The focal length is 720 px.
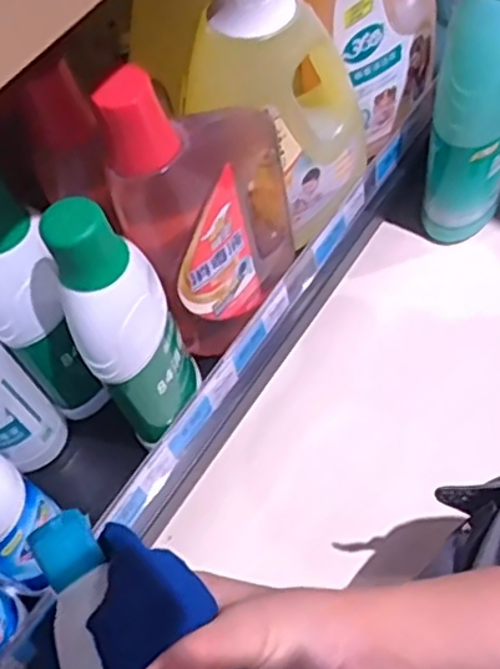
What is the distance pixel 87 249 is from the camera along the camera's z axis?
445mm

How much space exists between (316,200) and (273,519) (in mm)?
320

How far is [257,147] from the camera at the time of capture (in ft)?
1.854

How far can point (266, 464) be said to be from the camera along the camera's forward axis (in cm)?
74.5

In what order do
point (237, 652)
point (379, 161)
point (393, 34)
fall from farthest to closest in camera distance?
1. point (379, 161)
2. point (393, 34)
3. point (237, 652)

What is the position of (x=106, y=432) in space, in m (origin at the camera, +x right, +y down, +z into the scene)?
(-0.129, 0.089, 0.669)

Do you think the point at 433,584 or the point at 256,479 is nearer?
the point at 433,584

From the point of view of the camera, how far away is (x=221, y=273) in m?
0.577

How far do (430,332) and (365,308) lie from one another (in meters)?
0.076

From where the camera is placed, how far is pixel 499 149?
2.326 ft

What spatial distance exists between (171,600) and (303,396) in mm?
473

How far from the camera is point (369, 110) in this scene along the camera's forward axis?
721 millimetres

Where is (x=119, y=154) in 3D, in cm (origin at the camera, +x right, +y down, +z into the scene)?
(-8.2, -11.4, 47.3)

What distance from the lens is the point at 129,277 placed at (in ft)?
1.597

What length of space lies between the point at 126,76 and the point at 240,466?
0.407 meters

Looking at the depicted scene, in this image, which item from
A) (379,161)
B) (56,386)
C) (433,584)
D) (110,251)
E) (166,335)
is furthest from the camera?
(379,161)

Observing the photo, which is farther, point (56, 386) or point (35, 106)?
point (56, 386)

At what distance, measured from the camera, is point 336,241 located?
0.710 meters

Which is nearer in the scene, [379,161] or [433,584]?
[433,584]

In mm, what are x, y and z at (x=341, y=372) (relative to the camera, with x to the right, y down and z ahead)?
(100, 42, 784)

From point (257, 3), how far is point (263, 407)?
1.287 feet

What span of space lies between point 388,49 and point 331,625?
0.542 m

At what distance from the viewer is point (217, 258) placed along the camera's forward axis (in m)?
0.564
